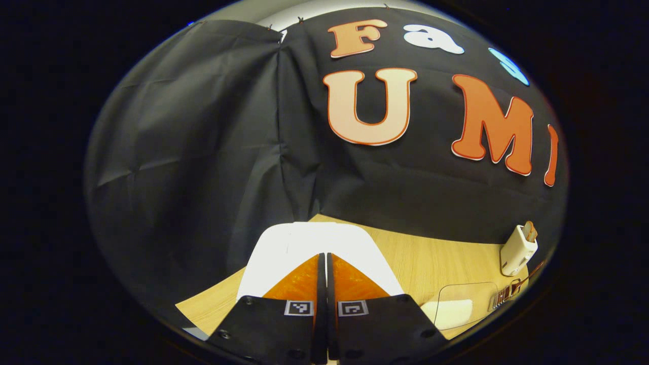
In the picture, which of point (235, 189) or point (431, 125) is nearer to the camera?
point (431, 125)

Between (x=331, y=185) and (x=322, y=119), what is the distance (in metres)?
0.324

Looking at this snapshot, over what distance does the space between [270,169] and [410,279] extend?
0.739 m

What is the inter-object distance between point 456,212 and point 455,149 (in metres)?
0.251

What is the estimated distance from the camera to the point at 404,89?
1.203 feet

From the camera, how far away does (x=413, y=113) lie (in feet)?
1.258

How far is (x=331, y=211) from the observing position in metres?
0.768

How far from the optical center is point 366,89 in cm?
43.9

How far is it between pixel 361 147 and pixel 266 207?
0.521 metres

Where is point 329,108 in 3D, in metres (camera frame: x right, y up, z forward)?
(0.023, 0.321, 0.547)

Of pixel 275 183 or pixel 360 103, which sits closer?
pixel 360 103

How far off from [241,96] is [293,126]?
30.1cm

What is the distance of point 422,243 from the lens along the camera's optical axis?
52.5 cm

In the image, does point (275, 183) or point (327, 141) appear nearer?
point (327, 141)

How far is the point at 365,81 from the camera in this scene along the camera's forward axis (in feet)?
1.405

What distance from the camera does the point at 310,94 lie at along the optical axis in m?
0.618

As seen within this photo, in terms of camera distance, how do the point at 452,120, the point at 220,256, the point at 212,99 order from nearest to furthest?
1. the point at 452,120
2. the point at 212,99
3. the point at 220,256

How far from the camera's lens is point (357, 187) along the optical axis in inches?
24.10

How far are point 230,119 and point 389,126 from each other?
23.79 inches

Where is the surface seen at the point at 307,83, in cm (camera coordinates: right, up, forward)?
(-7.6, 52.4, 60.6)

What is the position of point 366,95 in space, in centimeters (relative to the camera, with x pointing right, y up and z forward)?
(14.3, 33.3, 44.8)

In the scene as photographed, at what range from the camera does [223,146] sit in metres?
0.547

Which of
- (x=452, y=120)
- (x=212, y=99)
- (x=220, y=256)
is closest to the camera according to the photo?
(x=452, y=120)
